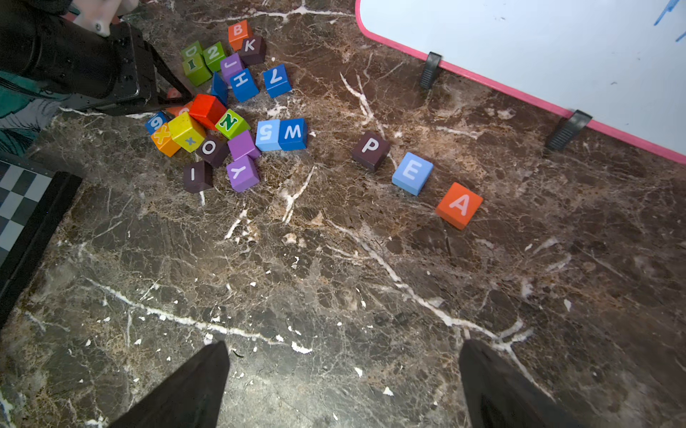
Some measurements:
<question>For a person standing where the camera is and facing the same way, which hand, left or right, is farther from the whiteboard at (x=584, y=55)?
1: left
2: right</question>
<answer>1</answer>
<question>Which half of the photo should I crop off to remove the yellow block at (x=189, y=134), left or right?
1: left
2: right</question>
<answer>1</answer>
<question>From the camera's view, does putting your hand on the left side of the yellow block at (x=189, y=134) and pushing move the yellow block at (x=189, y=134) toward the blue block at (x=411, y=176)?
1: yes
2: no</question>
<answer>1</answer>
